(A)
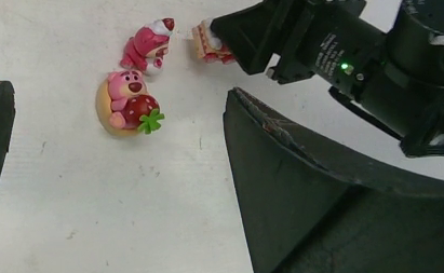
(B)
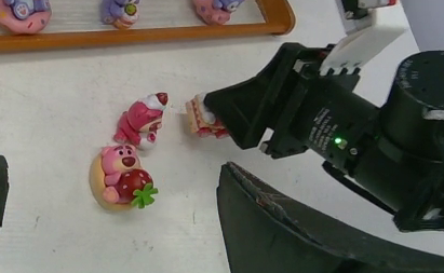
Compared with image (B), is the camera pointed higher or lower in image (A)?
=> lower
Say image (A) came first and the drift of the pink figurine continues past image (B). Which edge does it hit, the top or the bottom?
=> the bottom
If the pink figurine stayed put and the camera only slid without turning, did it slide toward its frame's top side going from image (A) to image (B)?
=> yes
